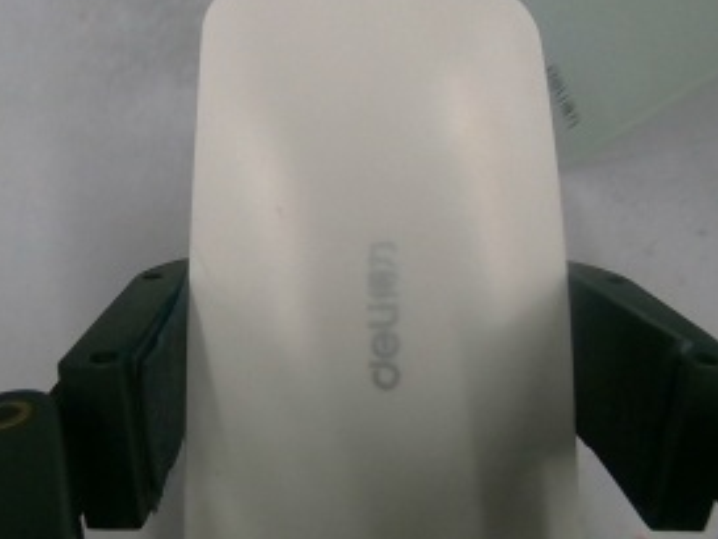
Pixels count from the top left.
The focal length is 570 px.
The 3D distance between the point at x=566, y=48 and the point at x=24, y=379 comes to 19.2 centimetres.
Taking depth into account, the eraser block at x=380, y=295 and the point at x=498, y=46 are 4.5 centimetres apart.
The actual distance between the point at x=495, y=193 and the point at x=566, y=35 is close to 13.1 centimetres.
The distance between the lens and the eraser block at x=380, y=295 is 8.8 centimetres.
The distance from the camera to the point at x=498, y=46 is 9.5 centimetres.
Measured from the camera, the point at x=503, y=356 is 8.9 centimetres away.
